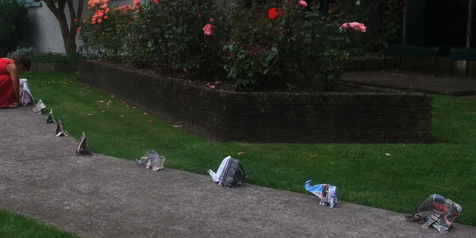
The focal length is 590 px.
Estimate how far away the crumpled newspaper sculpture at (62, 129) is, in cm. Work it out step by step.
Edges: (61, 118), (61, 136)
Real size ~ 22.8 cm
Size in pixels = 136 - 118 = 18 px
Distance from the camera = focal length * real size / size in pixels = 590 * 22.8 / 18 = 747.3 cm
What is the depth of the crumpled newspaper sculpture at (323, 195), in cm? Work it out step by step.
Edges: (304, 188), (337, 196)
Real size ~ 26.8 cm
Size in pixels = sqrt((337 - 304)**2 + (196 - 188)**2) = 34 px
Distance from the camera = focal length * real size / size in pixels = 590 * 26.8 / 34 = 465.1 cm
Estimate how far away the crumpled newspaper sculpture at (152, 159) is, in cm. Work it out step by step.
Edges: (136, 160), (165, 160)
Real size ~ 28.2 cm
Size in pixels = 165 - 136 = 29 px
Distance from the camera = focal length * real size / size in pixels = 590 * 28.2 / 29 = 573.7 cm
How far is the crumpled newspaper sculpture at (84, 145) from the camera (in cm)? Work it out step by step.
Edges: (82, 132), (92, 155)
Real size ~ 26.5 cm
Size in pixels = sqrt((92 - 82)**2 + (155 - 132)**2) = 25 px
Distance from the camera = focal length * real size / size in pixels = 590 * 26.5 / 25 = 625.4 cm
